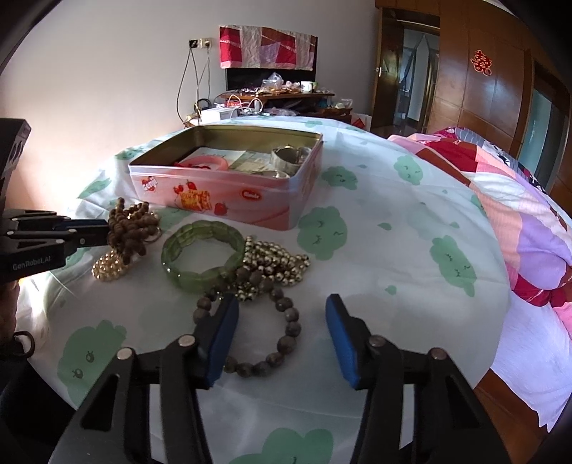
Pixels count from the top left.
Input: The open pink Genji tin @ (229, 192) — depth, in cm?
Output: The camera is 17.4 cm from the open pink Genji tin @ (229, 192).
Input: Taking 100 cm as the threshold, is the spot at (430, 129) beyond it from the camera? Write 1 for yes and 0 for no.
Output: 1
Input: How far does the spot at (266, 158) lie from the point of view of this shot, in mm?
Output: I'd estimate 288 mm.
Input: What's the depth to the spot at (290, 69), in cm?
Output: 138.5 cm, roughly.
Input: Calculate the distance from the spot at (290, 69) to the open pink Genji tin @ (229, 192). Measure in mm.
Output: I'd say 1855 mm.
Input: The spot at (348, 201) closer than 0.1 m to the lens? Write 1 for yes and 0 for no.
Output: 0
